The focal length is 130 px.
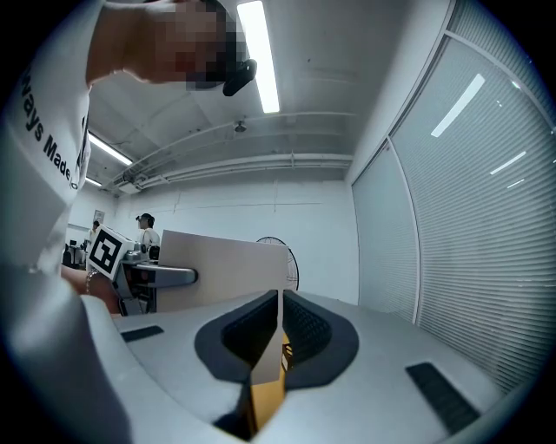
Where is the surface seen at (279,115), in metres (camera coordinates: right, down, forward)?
(0.008, -1.485, 1.540)

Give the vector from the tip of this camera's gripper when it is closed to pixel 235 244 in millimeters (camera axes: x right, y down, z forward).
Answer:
(-61, -17, 94)

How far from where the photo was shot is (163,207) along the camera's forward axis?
292.6cm

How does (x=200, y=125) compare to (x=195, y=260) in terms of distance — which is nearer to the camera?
(x=195, y=260)

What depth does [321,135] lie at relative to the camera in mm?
2511

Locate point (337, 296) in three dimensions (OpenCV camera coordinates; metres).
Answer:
(0.970, 1.233, 1.893)

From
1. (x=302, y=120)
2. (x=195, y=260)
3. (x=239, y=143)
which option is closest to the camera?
(x=195, y=260)

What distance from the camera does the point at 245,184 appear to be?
275.0 cm

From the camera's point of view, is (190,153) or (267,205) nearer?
(267,205)

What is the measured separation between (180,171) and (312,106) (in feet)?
9.899

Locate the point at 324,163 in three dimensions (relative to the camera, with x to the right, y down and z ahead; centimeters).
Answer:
(82.1, -105.0, 217.4)

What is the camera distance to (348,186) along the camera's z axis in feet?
7.381

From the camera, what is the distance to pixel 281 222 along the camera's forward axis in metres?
2.408

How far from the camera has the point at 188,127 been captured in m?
2.331

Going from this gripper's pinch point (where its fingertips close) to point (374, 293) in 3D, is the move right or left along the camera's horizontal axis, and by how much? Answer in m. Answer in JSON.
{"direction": "right", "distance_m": 1.221}

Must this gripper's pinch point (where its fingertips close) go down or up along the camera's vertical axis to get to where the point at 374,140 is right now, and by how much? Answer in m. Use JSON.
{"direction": "up", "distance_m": 1.083}

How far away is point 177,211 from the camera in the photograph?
9.233 feet

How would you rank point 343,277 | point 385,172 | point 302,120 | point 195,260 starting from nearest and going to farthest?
point 195,260, point 385,172, point 343,277, point 302,120

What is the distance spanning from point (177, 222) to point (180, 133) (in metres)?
2.236

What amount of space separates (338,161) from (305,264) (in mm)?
1932

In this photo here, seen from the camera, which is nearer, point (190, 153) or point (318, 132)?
point (318, 132)

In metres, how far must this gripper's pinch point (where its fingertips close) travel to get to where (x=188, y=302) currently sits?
0.179

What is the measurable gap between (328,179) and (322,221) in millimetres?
934

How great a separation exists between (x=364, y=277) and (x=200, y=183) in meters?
3.917

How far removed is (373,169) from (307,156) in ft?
3.432

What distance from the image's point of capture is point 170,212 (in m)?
2.833

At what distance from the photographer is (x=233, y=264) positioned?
0.195m
